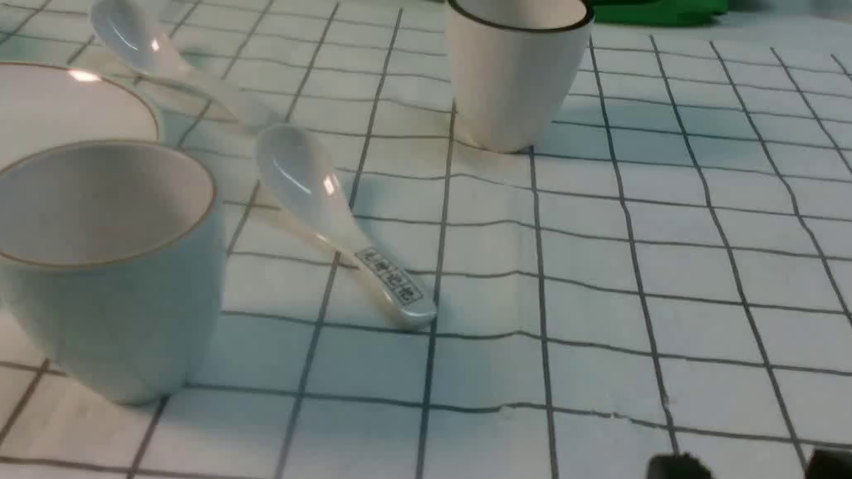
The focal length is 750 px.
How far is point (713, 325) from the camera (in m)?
0.338
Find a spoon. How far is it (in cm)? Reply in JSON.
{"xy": [149, 50], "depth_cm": 47.8}
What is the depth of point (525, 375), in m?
0.304
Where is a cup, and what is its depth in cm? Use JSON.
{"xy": [98, 265], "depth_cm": 21.5}
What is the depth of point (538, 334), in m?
0.322
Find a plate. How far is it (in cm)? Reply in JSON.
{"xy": [17, 124], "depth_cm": 38.7}
